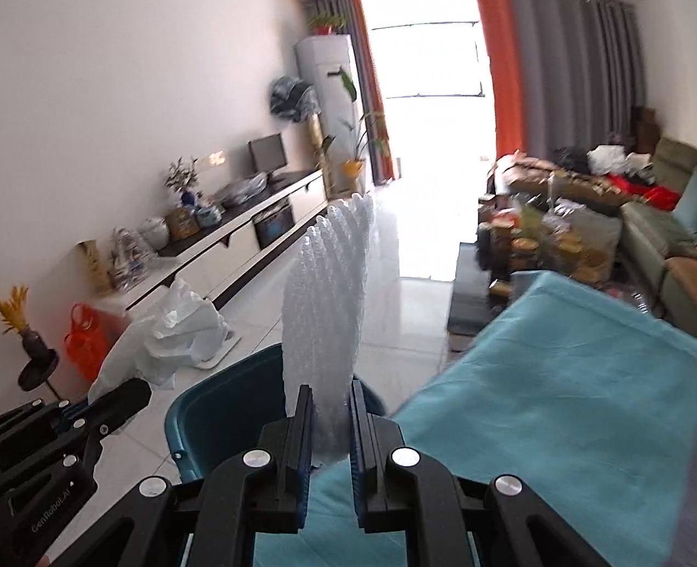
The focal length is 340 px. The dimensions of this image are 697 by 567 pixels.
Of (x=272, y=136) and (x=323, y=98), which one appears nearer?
(x=272, y=136)

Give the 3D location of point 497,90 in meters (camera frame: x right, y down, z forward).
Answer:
(1.495, -1.944, 2.716)

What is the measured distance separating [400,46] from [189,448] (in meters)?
3.950

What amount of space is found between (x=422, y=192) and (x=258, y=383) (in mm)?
3151

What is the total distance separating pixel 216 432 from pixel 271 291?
153.5 centimetres

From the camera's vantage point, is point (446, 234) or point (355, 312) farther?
point (446, 234)

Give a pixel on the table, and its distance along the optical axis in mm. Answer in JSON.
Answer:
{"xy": [543, 372], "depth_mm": 229}

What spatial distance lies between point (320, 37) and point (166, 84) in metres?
1.763

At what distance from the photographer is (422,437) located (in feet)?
0.654

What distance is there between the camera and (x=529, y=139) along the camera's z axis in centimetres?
284.6

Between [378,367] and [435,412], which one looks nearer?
[435,412]

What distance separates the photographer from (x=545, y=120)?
2674 mm

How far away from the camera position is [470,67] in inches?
113.38

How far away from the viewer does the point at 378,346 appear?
4.539 ft

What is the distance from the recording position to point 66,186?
112.0 cm

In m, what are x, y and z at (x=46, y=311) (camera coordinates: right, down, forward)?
(-1.360, 0.092, 1.058)

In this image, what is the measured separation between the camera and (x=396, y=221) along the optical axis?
2.633m

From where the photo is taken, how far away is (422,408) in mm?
221
